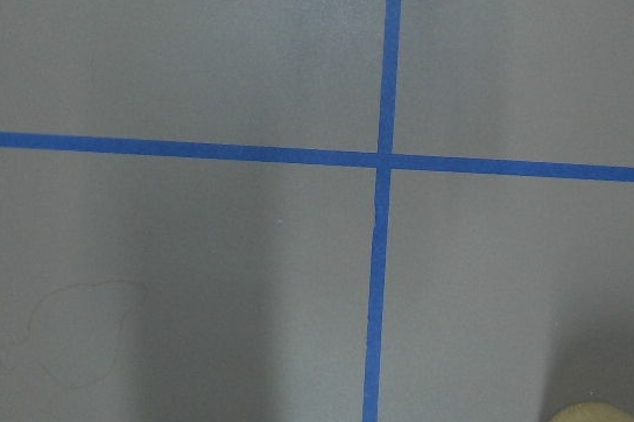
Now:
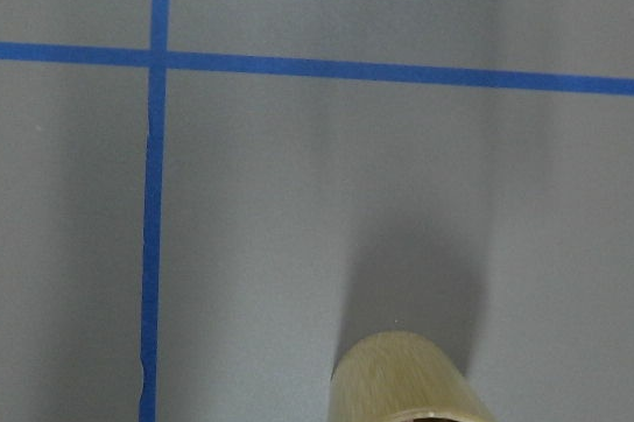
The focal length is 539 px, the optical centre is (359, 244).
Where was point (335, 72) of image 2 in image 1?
[539, 172]
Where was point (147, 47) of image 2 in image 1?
[376, 150]
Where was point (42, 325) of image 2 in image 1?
[274, 399]
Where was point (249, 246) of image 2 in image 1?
[462, 325]
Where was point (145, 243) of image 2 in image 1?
[368, 323]
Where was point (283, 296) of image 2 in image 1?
[491, 370]
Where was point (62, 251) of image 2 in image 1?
[294, 331]
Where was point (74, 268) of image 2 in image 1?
[304, 346]
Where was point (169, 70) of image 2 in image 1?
[394, 170]
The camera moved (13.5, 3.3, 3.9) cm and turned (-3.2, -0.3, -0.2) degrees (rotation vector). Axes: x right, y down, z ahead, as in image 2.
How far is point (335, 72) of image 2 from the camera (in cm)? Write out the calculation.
Match in image 1: (539, 172)
Lens distortion: small
Corrected for the turn = (539, 172) rotated by (3.2, 0.3, 0.2) degrees = (544, 142)
Disparity in x = 544 - 335 = 209 px
Pixels from centre = 544 - 359 = 185 px
Depth = (focal length * move right - pixels from centre * move ahead) / disparity = (539 * 13.5 - 185 * 3.9) / 209 = (7276.5 - 721.5) / 209 = 6555 / 209 = 31.4 cm
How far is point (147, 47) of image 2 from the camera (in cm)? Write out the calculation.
Match in image 1: (376, 150)
Lens distortion: small
Corrected for the turn = (376, 150) rotated by (3.2, 0.3, 0.2) degrees = (379, 119)
Disparity in x = 379 - 147 = 232 px
Pixels from centre = 379 - 359 = 20 px
Depth = (focal length * move right - pixels from centre * move ahead) / disparity = (539 * 13.5 - 20 * 3.9) / 232 = (7276.5 - 78) / 232 = 7198.5 / 232 = 31.0 cm
